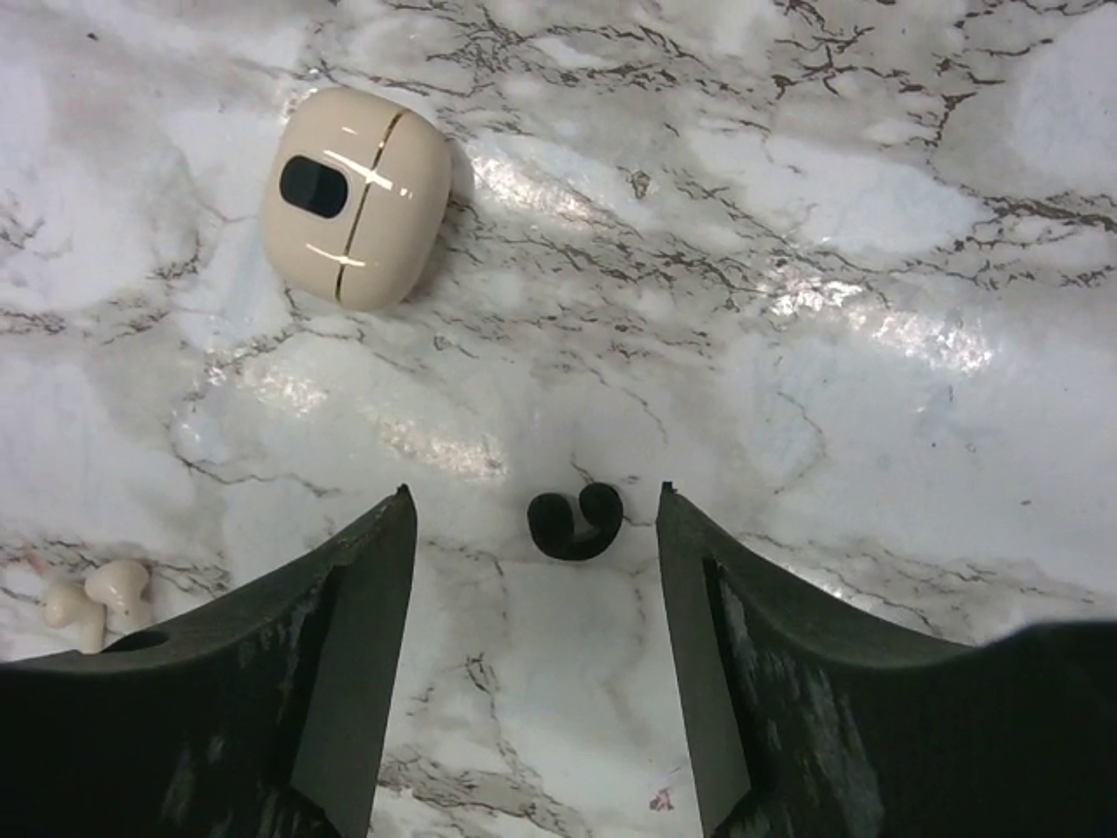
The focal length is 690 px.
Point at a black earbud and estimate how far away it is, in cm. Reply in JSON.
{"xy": [575, 521], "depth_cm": 20.0}
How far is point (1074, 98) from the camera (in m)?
0.17
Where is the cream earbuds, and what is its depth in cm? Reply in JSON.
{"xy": [96, 599], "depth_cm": 21.2}
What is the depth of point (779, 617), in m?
0.08
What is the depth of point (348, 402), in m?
0.20
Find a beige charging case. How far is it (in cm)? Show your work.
Pixel: (355, 196)
Endpoints: (319, 295), (389, 102)
Apparent size = sqrt((389 - 319)^2 + (295 - 102)^2) = 205 px
Physical size ≈ 5.1 cm
Distance from the camera = focal length * physical size / apparent size = 690 * 5.1 / 205 = 17.2 cm
